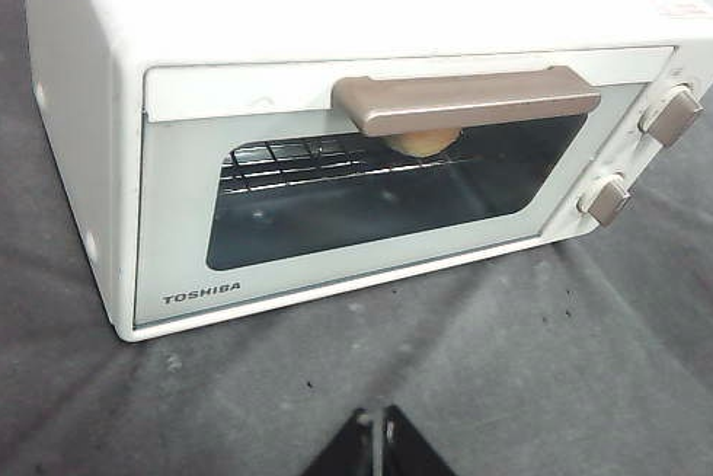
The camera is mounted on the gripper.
Operator: Am I right that the handle is wider than 10mm? Write 1 for yes and 0 for no.
Robot: 1
Operator: Depth reading at the handle? I need it in millimetres. Digits only.
Robot: 265
